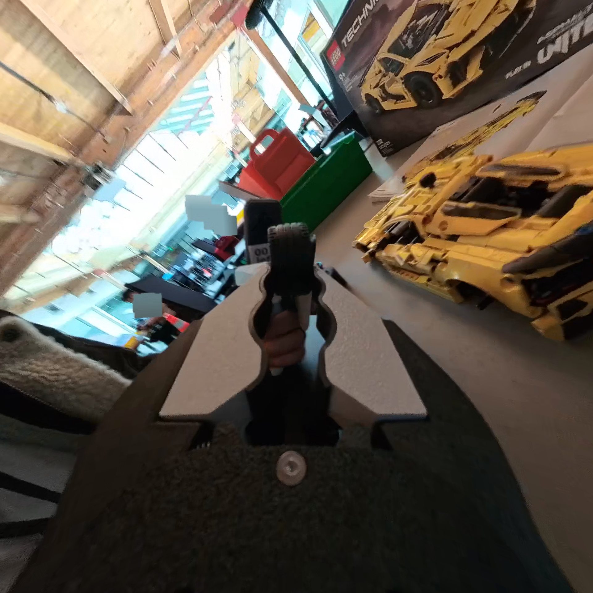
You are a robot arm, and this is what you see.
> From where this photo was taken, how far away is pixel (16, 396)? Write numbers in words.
Twenty-three centimetres
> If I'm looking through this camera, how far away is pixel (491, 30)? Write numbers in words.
Thirty-four centimetres
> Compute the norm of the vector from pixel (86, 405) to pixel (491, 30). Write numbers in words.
Sixty-nine centimetres
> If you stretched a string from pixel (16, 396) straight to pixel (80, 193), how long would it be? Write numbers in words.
Five hundred seventy-five centimetres
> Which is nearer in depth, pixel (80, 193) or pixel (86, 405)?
Pixel (86, 405)
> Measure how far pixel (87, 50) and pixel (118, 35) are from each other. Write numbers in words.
Fifty centimetres
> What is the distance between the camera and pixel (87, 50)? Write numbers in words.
Three hundred fourteen centimetres
